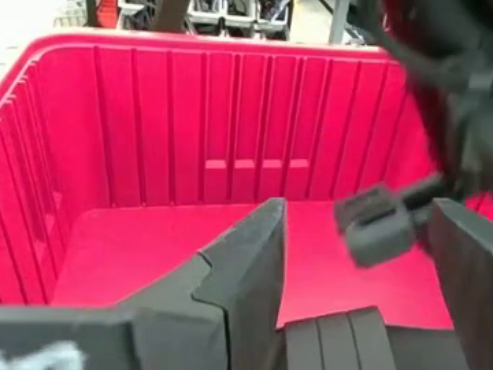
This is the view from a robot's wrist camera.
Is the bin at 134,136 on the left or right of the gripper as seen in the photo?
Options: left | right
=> left
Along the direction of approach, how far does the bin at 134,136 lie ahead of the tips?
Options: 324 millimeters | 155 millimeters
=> 324 millimeters
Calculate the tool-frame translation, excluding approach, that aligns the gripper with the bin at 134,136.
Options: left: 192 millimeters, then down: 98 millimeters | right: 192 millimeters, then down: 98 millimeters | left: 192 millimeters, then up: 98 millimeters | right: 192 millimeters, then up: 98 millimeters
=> left: 192 millimeters, then down: 98 millimeters
